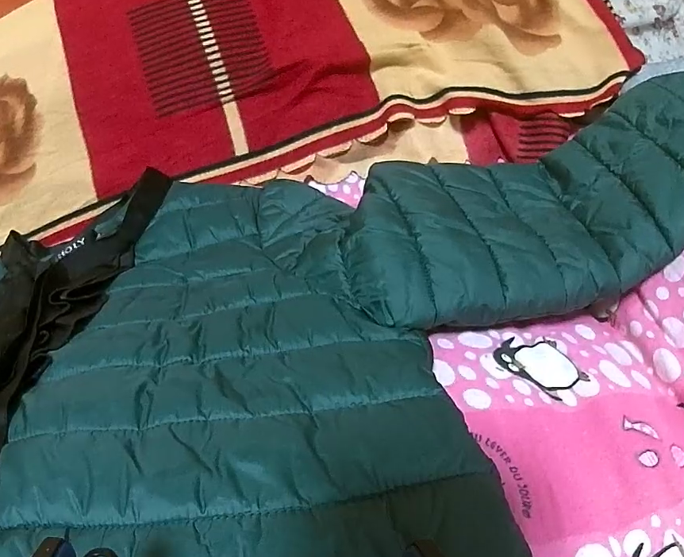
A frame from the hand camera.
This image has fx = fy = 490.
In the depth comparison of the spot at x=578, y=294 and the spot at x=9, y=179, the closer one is the spot at x=578, y=294.
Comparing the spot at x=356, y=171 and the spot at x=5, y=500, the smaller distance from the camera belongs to the spot at x=5, y=500.
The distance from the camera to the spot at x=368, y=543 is 140 millimeters.
